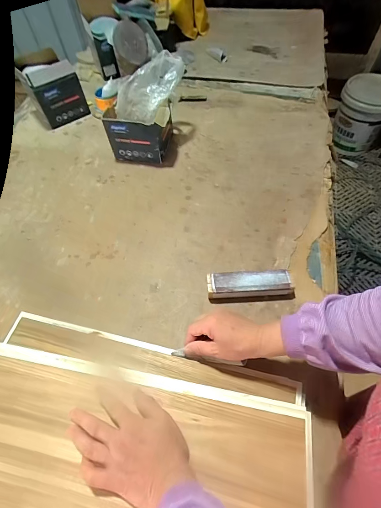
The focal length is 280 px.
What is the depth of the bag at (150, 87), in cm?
63.8
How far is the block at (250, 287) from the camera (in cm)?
51.1
